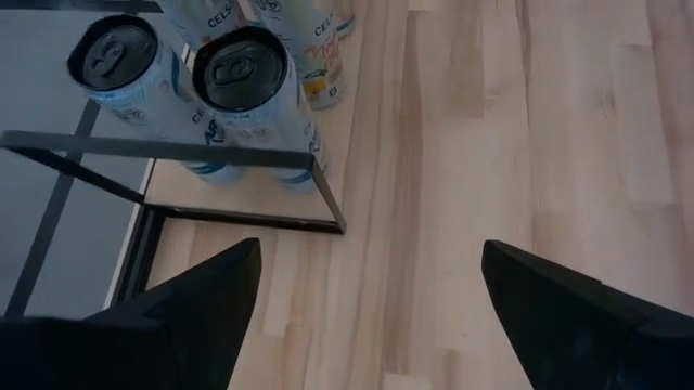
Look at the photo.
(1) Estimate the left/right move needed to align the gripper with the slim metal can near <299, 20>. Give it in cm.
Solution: left: 4.6 centimeters
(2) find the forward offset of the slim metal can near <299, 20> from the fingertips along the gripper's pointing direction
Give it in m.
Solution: approx. 0.177 meters
